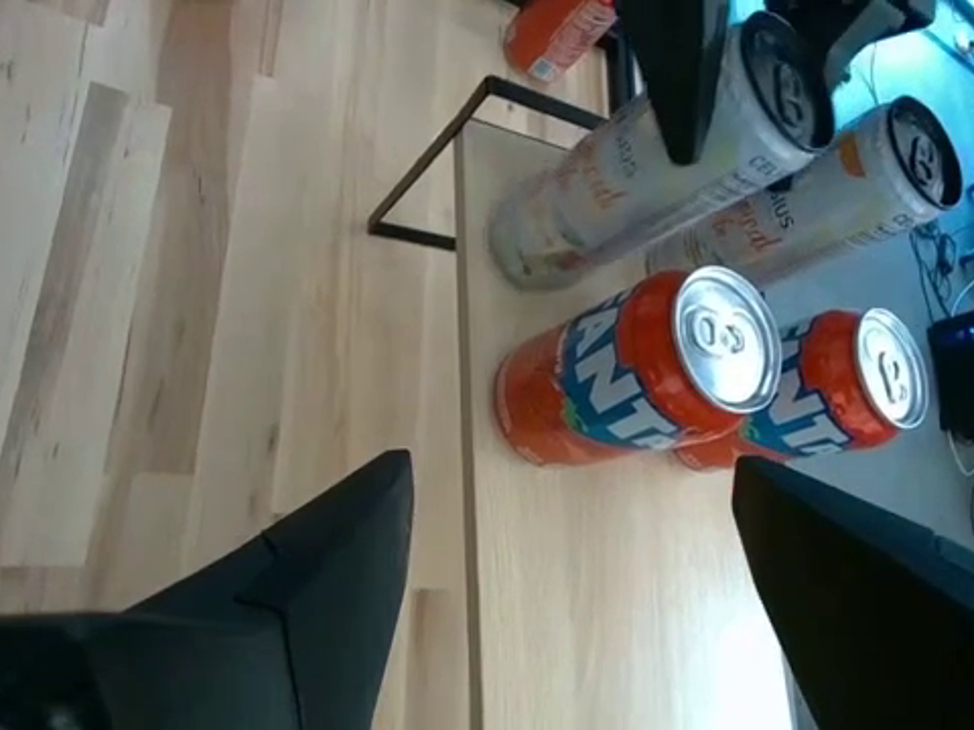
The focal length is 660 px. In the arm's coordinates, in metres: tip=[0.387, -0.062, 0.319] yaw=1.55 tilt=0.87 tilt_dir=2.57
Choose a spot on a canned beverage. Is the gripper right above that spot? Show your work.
Canned beverage: pixel (642, 378)
Going straight down, the gripper lands at: (241, 565)
Gap right in the picture ≈ 0.079 m
Gap up in the picture ≈ 0.054 m
Picture right, in the arm's axes = (cos(yaw), sin(yaw)) = (cos(1.55), sin(1.55)) = (0.021, 1.000)
Picture up, in the arm's axes = (-sin(yaw), cos(yaw)) = (-1.000, 0.021)
Move = gap right × picture right + gap up × picture up = 0.079 × (0.021, 1.000) + 0.054 × (-1.000, 0.021) = (-0.052, 0.080) m
New position = tip + move = (0.387, -0.062) + (-0.052, 0.080) = (0.335, 0.018) m
Distance to move = √((-0.052)² + 0.080²) = 0.095 m
Lined up (within 0.02 m)? 0.095 ≥ 0.02, so no
